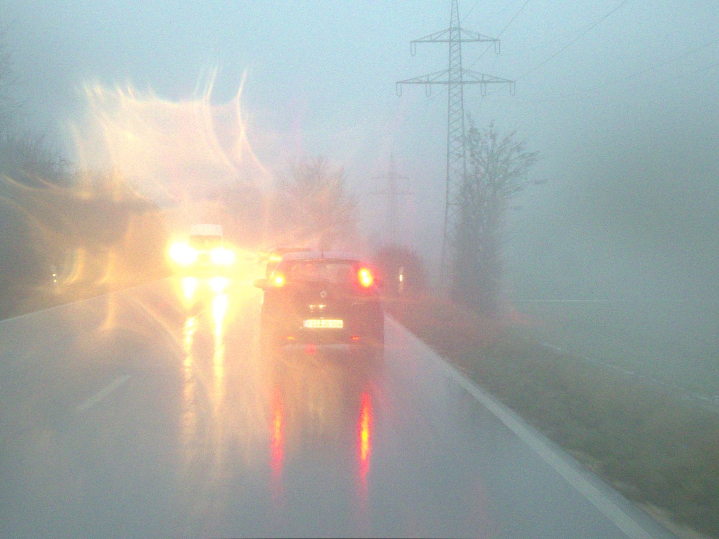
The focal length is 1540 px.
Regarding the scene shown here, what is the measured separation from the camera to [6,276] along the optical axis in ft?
180

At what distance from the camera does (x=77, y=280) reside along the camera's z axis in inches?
1648

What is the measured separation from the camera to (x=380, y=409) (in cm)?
1959

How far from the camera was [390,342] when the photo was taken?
19532 mm

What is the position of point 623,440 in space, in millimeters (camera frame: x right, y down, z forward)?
(2055, 1326, 12019)

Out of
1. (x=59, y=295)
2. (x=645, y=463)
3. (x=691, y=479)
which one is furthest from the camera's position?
(x=59, y=295)

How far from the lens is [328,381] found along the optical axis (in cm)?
1961

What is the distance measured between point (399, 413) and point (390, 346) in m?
0.84

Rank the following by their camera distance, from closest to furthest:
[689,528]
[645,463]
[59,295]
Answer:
1. [689,528]
2. [645,463]
3. [59,295]

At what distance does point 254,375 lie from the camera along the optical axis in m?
19.4

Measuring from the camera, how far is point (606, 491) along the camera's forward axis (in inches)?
386

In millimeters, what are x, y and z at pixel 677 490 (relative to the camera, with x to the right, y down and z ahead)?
(2017, 1392, 9810)

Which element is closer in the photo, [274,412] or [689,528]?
[689,528]

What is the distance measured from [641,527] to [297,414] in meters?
11.3

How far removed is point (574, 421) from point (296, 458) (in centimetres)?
671

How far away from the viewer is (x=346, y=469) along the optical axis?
19.4m

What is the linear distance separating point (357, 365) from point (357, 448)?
3.42 feet

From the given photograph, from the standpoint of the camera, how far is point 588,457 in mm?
11457

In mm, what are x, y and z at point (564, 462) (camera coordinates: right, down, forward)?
(1462, 1367, 11004)

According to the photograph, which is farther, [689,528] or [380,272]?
[380,272]

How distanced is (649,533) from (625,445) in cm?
361

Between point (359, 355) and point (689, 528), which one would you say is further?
point (359, 355)

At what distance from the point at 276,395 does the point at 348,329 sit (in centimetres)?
125
